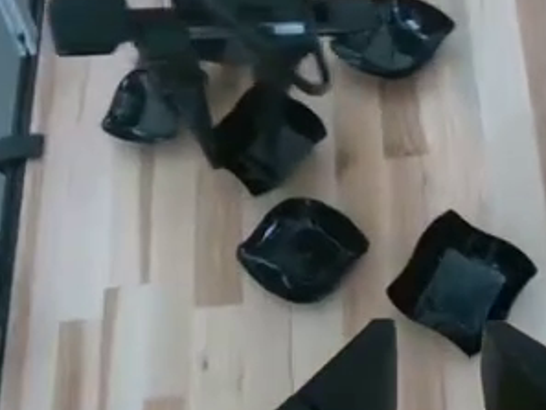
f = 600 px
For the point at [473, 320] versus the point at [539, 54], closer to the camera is the point at [473, 320].
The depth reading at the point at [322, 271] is 18.8 in.
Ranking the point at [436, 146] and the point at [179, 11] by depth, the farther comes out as the point at [436, 146].
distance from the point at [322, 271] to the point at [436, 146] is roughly 5.9 in
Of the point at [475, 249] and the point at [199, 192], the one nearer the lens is the point at [475, 249].
